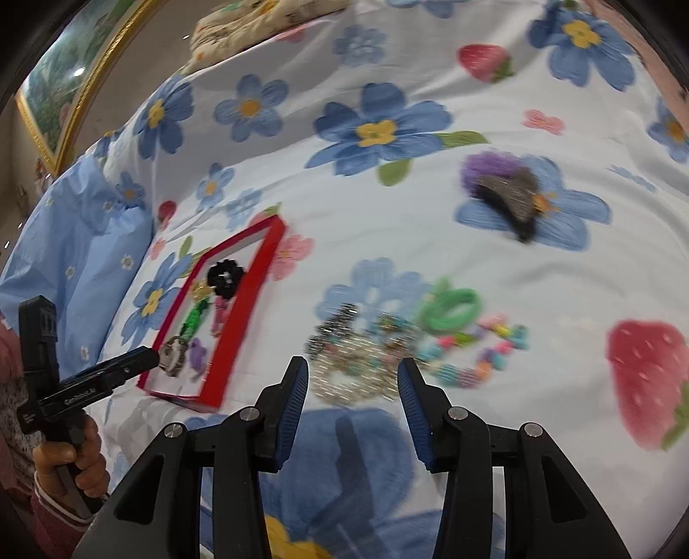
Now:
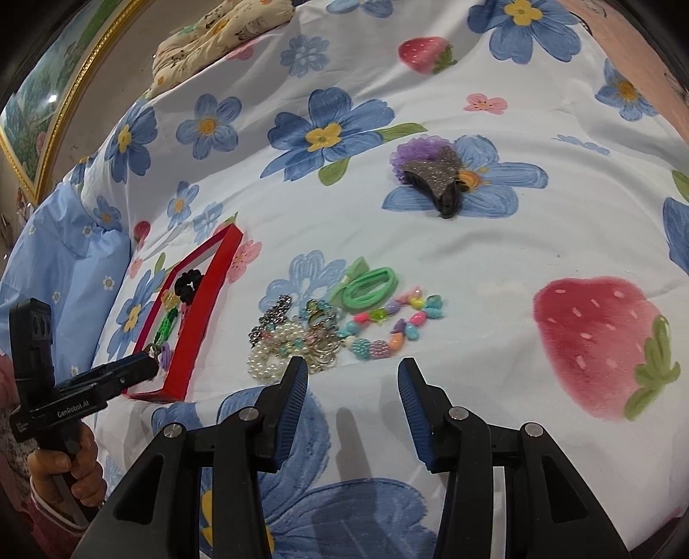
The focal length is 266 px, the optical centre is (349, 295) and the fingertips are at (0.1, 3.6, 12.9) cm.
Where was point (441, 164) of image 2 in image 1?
[518, 184]
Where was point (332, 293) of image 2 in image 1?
[416, 311]
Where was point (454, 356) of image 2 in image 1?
[541, 390]
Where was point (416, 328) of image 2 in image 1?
[502, 357]
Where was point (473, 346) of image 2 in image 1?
[557, 381]
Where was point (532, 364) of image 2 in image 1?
[601, 400]
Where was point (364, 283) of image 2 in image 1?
[450, 303]
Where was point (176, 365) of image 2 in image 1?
[214, 369]
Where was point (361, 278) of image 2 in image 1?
[447, 298]
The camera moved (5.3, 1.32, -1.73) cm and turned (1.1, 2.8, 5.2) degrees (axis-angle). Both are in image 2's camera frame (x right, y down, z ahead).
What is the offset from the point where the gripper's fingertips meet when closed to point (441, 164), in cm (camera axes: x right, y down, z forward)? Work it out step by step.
Match in image 1: (518, 184)
Lens distortion: too large to triangulate
Depth by eye ≈ 22.9 cm
Right of the camera ≈ 9.0 cm
Down from the camera ≈ -13.0 cm
Offset = (right, down, depth) - fingertips = (9.0, -13.0, 22.9) - (0.1, 3.6, 12.9) = (8.9, -16.6, 10.0) cm
Would closing now pinch that exact spot? no
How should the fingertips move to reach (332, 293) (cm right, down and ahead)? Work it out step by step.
Match in image 1: (416, 311)
Lens distortion: small
Without the rotation = (416, 311) rotated by (-1.1, -2.8, -5.2) degrees = (404, 310)
Disparity in x = 404 - 332 = 72 px
Pixels from centre = 404 - 349 = 55 px
Depth = (focal length * move right - pixels from centre * move ahead) / disparity = (266 * 5.3 - 55 * (-1.73)) / 72 = (1409.8 - (-95.15)) / 72 = 1504.95 / 72 = 20.9 cm
Right of the camera = (x - centre x) * depth / focal length = (332 - 349) * 20.9 / 266 = -1.3 cm
Down from the camera = (y - centre y) * depth / focal length = (293 - 295) * 20.9 / 266 = -0.2 cm
Offset = (right, down, depth) - fingertips = (-1.3, -0.2, 20.9) - (0.1, 3.6, 12.9) = (-1.4, -3.8, 8.0) cm
Would closing now pinch that exact spot? no
